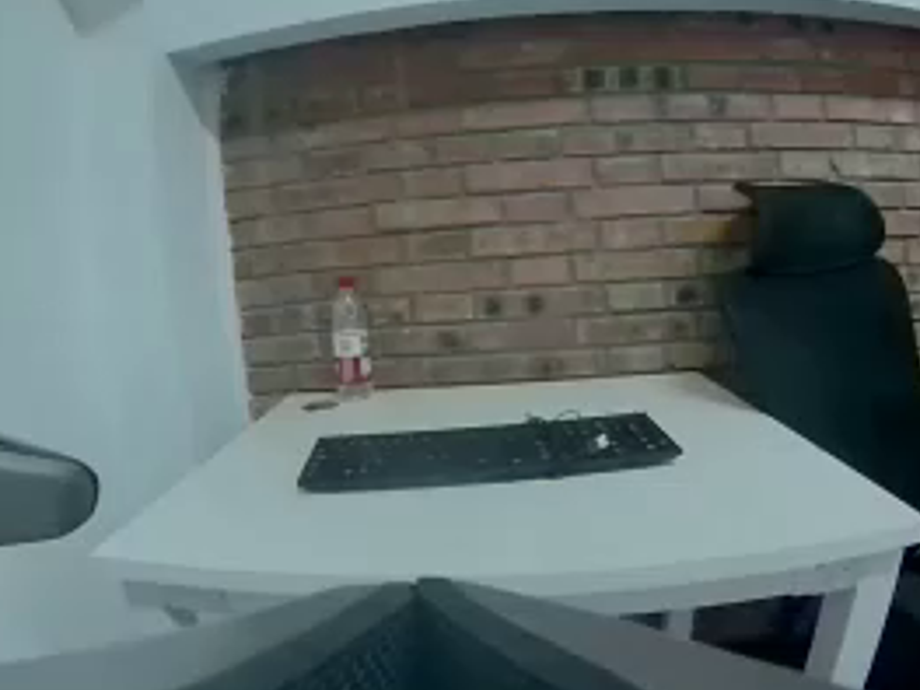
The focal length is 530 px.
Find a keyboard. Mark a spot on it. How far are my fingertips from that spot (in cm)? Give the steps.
Where the fingertips would meet: at (391, 579), depth ≈ 10.7 cm
Keyboard: at (487, 453), depth ≈ 61.3 cm
Ahead = object depth - fingertip depth = 61.3 - 10.7 = 50.6 cm
Right of the fingertips ≈ 8.2 cm
Down from the fingertips ≈ 9.3 cm
Distance = sqrt(ahead^2 + right^2 + down^2) = sqrt(50.6^2 + 8.2^2 + 9.3^2) = 52.1 cm
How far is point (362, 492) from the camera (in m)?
0.586
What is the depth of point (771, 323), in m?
0.728
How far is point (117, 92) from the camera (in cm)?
78.6
